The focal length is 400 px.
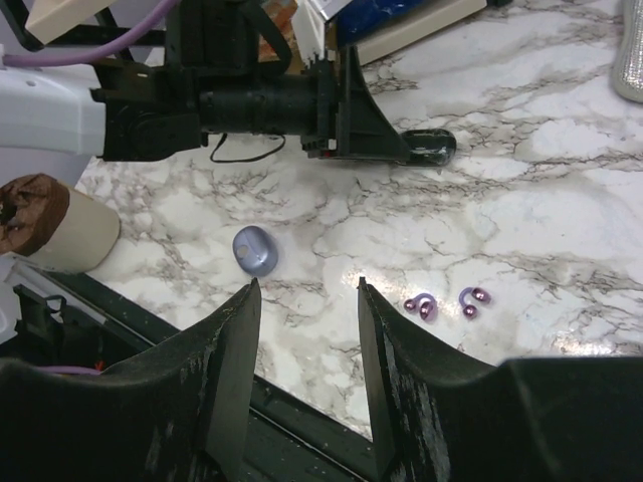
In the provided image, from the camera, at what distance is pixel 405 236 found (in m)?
0.410

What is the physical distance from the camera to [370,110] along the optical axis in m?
0.374

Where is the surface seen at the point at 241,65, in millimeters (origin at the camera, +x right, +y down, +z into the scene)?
(-66, -141, 311)

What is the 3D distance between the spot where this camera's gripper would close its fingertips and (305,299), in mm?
287

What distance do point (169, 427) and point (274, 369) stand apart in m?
0.372

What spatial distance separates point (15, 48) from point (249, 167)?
419 millimetres

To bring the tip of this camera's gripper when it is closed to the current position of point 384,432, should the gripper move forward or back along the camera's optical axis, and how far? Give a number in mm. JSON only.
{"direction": "back", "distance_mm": 56}

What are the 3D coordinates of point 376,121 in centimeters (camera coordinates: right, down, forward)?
(5.0, -11.7, 37.9)

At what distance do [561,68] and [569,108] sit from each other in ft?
0.166

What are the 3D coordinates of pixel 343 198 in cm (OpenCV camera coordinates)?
(2.2, -5.2, 45.7)

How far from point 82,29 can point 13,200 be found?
23.6 centimetres

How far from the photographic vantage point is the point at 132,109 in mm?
292

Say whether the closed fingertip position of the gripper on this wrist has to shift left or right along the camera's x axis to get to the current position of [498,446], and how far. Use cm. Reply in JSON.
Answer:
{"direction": "right", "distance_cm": 2.4}

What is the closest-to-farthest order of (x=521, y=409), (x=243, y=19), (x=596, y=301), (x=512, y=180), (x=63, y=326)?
(x=521, y=409), (x=243, y=19), (x=596, y=301), (x=512, y=180), (x=63, y=326)

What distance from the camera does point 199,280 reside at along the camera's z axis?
1.652ft

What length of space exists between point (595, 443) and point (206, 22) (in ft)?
1.083

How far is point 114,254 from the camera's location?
58.9cm

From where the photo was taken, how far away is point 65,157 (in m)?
0.692

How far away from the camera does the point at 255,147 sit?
54.2 cm

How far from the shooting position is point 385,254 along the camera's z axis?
0.413 meters

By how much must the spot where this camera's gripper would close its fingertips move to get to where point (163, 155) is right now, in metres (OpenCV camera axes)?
(-0.128, -0.093, 0.177)

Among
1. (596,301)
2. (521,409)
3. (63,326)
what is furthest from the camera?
(63,326)

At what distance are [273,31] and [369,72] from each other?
22.8 centimetres

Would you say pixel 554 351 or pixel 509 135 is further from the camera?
pixel 509 135

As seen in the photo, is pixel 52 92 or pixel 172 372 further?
pixel 52 92

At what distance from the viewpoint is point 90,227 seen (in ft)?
1.826
